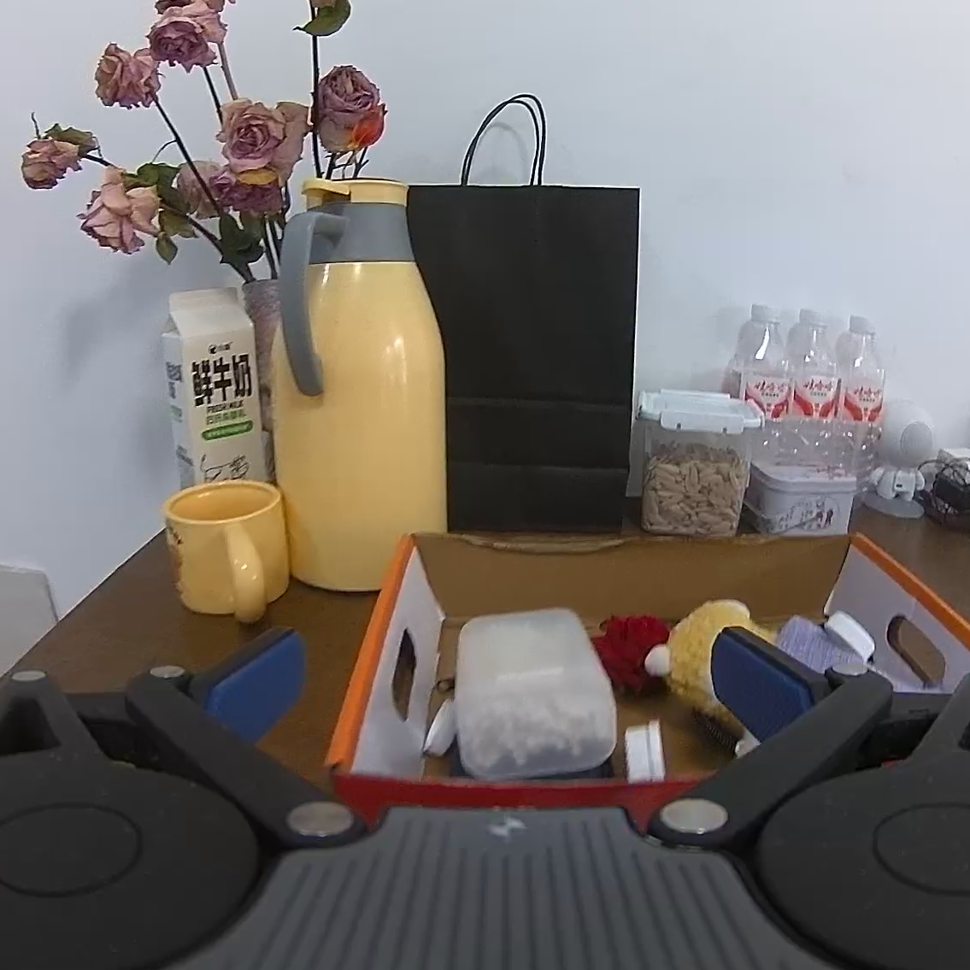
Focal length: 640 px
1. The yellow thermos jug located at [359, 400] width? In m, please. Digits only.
0.131
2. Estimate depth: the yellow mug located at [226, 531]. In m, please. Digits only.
0.412
